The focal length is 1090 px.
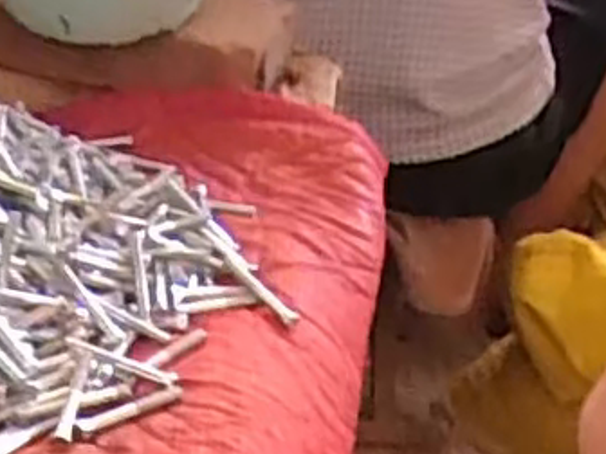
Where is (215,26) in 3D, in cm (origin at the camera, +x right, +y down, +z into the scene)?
(-6.3, -14.1, 78.0)

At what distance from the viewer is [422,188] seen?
109.7 centimetres

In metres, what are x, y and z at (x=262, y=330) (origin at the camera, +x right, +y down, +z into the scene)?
(-0.022, 0.054, 0.576)

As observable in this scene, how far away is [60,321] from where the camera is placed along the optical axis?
528 mm

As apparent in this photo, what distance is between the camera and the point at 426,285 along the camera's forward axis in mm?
1067

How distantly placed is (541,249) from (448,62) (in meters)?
0.220

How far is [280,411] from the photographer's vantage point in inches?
20.27

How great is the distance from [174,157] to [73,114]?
4.64 inches

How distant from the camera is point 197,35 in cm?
77.8

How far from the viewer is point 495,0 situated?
1047 mm

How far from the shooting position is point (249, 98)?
794 millimetres

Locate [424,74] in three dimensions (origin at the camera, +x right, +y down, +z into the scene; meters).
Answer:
(0.103, -0.133, 1.011)

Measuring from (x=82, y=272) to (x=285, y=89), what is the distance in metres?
0.334

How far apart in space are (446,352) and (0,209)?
0.899m

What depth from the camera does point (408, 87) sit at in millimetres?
1006

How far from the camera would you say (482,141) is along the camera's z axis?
1080mm
